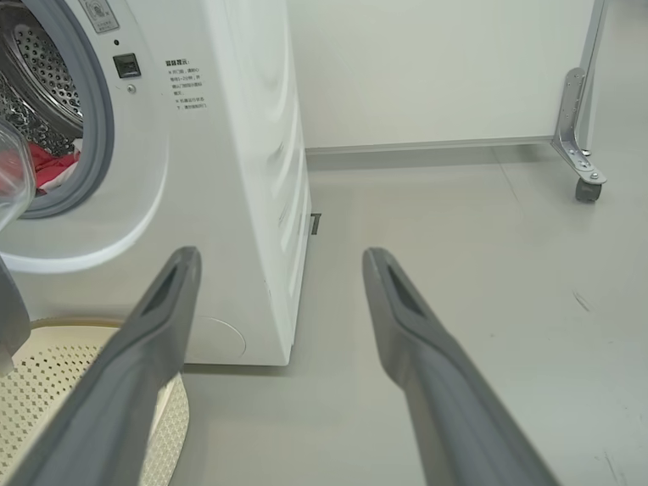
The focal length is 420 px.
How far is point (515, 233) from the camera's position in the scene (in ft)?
2.592

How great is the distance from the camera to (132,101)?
0.339 m

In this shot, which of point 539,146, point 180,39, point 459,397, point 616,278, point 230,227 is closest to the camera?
point 459,397

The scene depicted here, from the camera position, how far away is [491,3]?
2.447ft

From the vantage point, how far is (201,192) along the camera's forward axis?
380 mm

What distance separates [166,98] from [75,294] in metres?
0.299

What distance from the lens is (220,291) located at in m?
0.467

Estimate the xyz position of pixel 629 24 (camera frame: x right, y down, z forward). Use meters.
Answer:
(1.211, -0.871, 1.754)

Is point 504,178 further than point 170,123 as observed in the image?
Yes

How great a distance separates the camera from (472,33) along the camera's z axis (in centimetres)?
78.3

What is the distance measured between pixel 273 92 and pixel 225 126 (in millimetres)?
168

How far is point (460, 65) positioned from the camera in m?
0.824

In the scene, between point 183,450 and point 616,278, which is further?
point 616,278

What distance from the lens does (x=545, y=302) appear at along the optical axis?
0.664 meters

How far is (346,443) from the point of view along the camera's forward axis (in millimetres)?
503

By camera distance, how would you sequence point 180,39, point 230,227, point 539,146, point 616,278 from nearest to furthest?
point 180,39
point 230,227
point 616,278
point 539,146

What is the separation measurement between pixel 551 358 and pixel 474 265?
0.612 ft

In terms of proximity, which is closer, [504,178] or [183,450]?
[183,450]

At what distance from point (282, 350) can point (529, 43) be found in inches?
27.69

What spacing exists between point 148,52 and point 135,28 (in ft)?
0.063

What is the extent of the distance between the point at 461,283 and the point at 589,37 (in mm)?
507

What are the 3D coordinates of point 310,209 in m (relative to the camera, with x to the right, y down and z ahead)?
(-0.026, -0.065, 0.822)

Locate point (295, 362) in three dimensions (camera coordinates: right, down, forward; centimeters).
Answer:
(-4.0, 16.5, 59.0)
